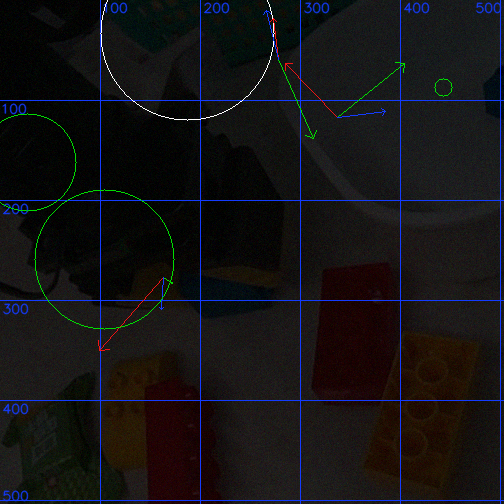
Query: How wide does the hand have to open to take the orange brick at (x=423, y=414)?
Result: roughly 0.034 meters
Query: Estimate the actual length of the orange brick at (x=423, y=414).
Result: roughly 0.065 meters
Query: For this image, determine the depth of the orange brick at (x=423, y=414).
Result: roughly 0.239 meters
